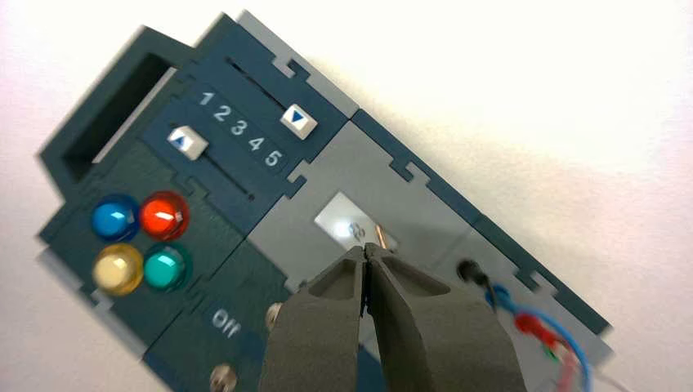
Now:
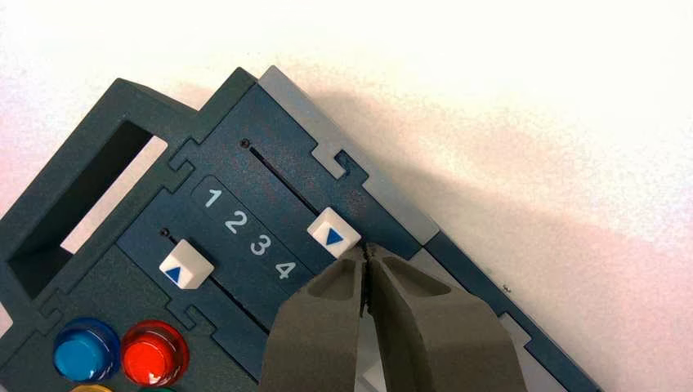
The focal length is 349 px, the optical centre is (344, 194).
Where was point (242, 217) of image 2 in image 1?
[227, 109]
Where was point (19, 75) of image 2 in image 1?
[63, 61]
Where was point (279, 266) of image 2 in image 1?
[251, 141]
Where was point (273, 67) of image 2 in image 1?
[245, 10]
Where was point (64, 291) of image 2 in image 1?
[101, 175]
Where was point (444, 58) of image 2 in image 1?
[376, 27]
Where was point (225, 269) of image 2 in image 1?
[215, 146]
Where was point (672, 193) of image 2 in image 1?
[555, 112]
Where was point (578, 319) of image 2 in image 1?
[500, 217]
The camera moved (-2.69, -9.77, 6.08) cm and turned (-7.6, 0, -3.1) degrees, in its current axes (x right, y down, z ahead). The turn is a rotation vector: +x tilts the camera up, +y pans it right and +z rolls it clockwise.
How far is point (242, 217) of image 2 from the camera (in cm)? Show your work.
Same point in image 1: (227, 109)
Lens distortion: small
With the camera's turn undone = (227, 109) rotated by (7.6, 0, 3.1) degrees = (228, 51)
Disparity in y = 51 - 217 = -166 px
Pixels from centre = 51 - 194 = -143 px
Depth = (focal length × move down - pixels from centre × move ahead) / disparity = (349 × (-9.77) - (-143) × 6.08) / (-166) = (-3409.73 - (-869.44)) / (-166) = -2540.29 / (-166) = 15.3 cm
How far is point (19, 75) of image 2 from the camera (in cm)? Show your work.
Same point in image 1: (63, 61)
Lens distortion: small
With the camera's turn undone = (63, 61) rotated by (7.6, 0, 3.1) degrees = (54, -12)
Disparity in y = -12 - 75 = -87 px
Pixels from centre = -12 - 194 = -206 px
Depth = (focal length × move down - pixels from centre × move ahead) / disparity = (349 × (-9.77) - (-206) × 6.08) / (-87) = (-3409.73 - (-1252.48)) / (-87) = -2157.25 / (-87) = 24.8 cm
